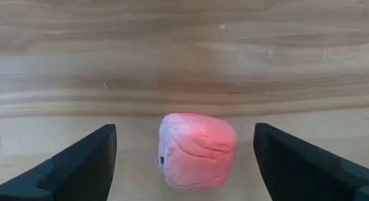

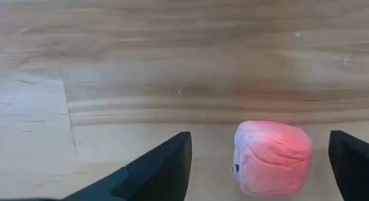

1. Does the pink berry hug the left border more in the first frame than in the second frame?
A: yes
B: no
A
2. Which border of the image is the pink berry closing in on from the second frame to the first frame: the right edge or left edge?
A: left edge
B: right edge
A
